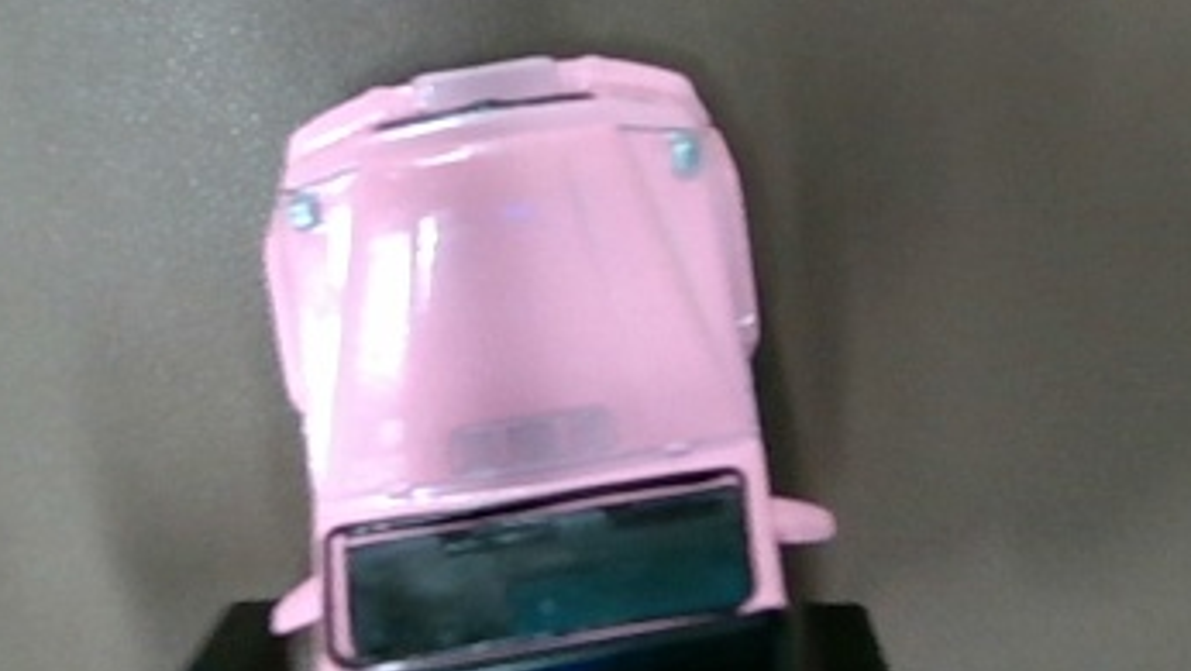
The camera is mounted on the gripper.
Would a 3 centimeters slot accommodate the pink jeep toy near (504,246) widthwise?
No.
